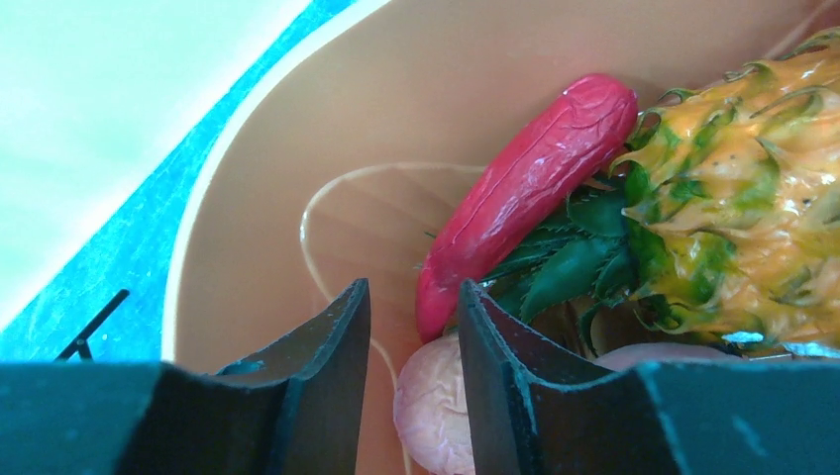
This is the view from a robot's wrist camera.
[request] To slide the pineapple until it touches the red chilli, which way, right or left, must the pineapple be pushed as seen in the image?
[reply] left
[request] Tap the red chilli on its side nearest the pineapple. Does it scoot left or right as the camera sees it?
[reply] left
